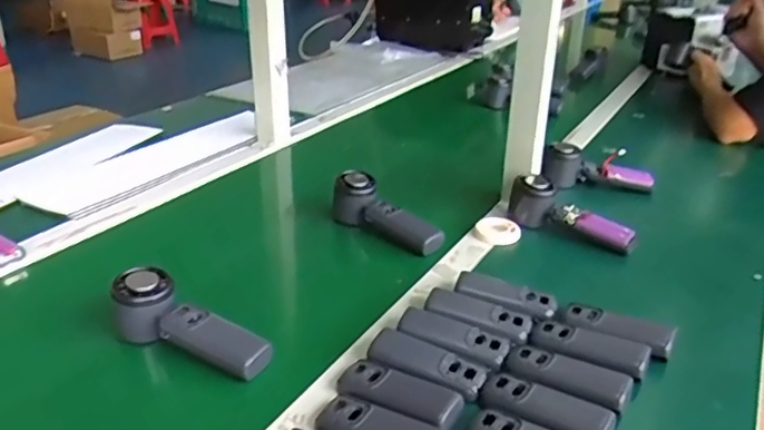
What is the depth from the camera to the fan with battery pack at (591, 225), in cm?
80.9
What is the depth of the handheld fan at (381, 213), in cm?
81.4
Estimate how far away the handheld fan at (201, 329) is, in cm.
58.4
